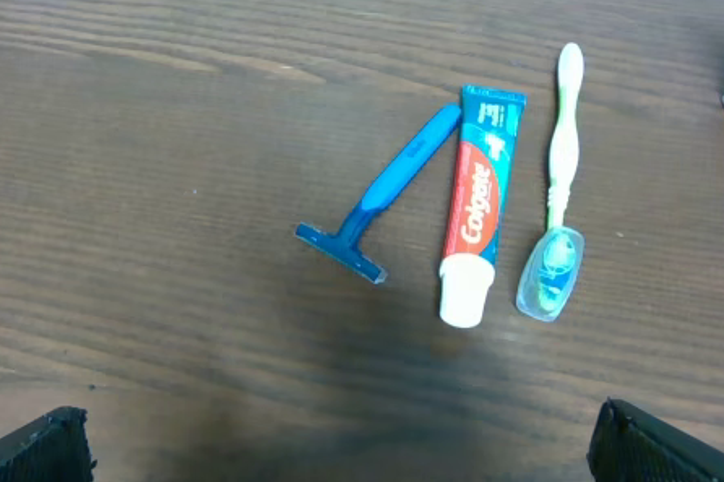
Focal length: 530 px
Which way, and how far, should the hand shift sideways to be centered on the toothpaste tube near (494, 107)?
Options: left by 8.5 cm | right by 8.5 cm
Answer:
right by 8.5 cm
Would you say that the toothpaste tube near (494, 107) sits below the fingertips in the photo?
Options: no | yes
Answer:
no
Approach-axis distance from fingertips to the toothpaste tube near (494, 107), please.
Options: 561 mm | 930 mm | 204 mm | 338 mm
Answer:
204 mm
